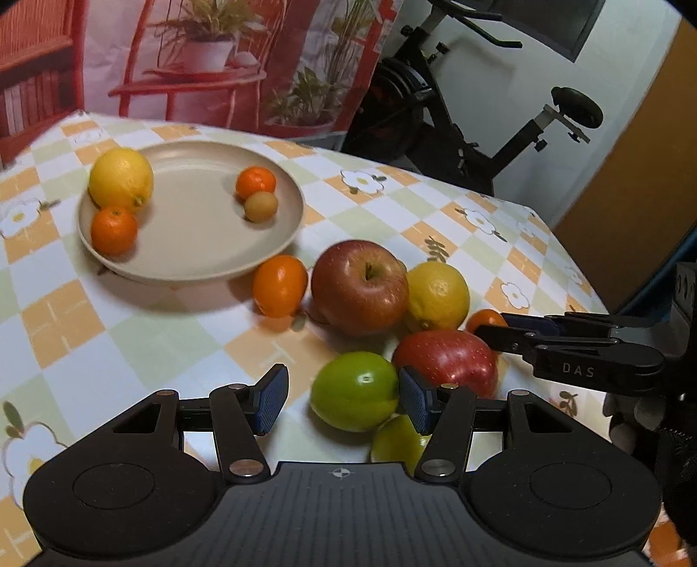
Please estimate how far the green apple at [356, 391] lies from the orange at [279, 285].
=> Looks like 8.4 cm.
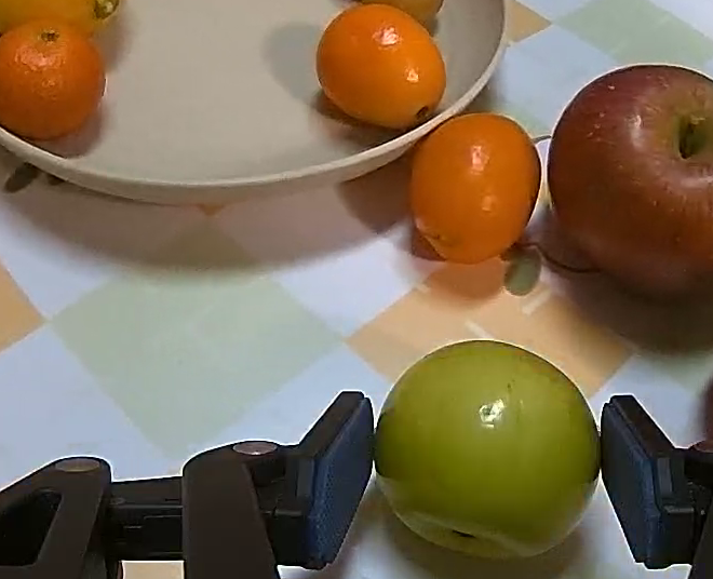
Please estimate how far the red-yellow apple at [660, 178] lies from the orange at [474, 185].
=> Looks like 4.8 cm.
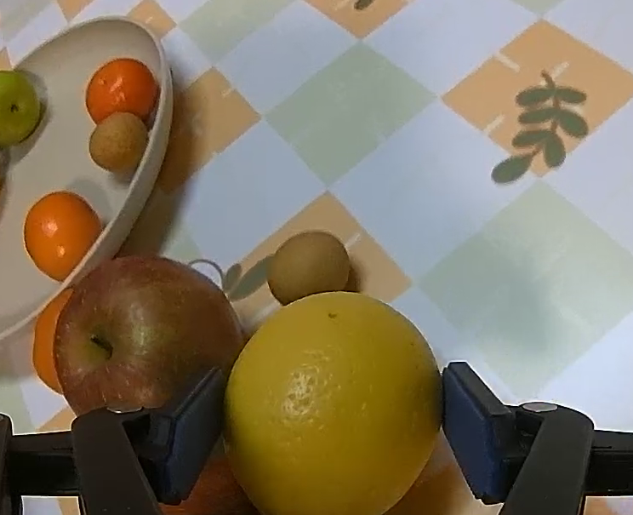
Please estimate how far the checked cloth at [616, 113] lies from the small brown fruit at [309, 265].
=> Looks like 11.9 cm.
